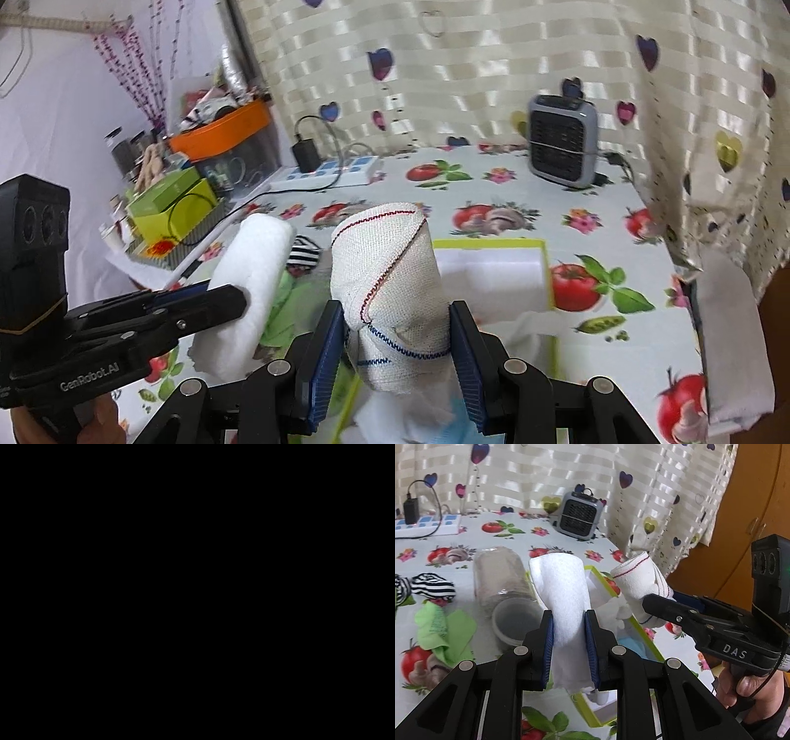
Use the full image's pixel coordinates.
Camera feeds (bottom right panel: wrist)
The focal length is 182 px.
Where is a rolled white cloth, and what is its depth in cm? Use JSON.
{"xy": [564, 587], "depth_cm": 12.1}
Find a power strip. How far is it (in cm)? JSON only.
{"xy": [420, 525], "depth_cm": 36.2}
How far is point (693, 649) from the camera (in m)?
0.302
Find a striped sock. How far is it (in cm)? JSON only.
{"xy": [432, 587], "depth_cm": 23.0}
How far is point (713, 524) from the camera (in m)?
0.728
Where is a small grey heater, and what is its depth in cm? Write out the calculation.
Pixel: (578, 516)
Edge pixels: (560, 505), (599, 519)
Span in pixels = √((599 − 560)² + (519 − 505)²) = 41 px
Real span ≈ 12.1 cm
Depth = focal length × real span / span in pixels = 182 × 12.1 / 41 = 53.7 cm
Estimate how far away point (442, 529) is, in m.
0.390
